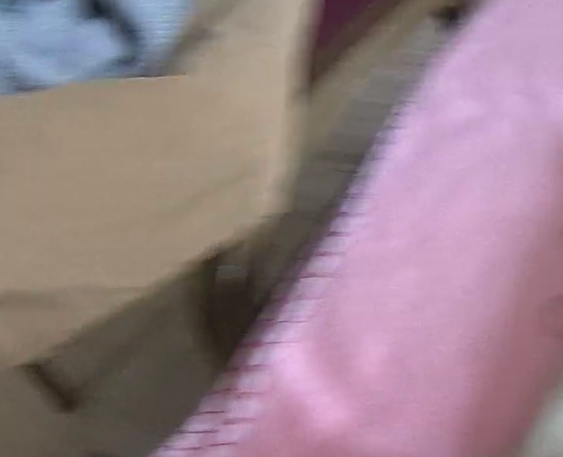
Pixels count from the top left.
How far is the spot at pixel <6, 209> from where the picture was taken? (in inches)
Approx. 7.4 inches
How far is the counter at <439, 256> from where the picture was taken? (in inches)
Approx. 8.3 inches
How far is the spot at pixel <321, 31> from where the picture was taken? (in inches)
Approx. 11.7 inches
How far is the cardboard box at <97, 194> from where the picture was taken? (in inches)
Approx. 7.6 inches
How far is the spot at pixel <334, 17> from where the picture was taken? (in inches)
Approx. 12.0 inches
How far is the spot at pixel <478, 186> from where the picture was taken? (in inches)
Approx. 9.0 inches
